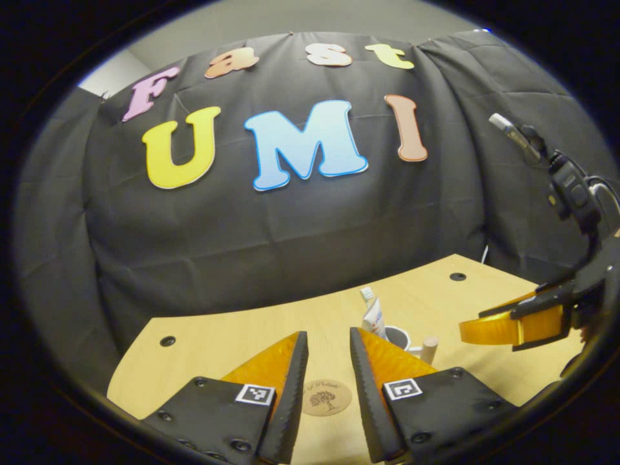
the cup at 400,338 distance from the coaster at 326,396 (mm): 168
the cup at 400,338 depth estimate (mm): 259
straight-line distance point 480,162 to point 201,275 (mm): 1389
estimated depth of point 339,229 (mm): 734
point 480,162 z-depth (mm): 718
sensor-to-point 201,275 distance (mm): 679
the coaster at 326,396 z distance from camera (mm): 237
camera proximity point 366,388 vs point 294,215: point 366,388
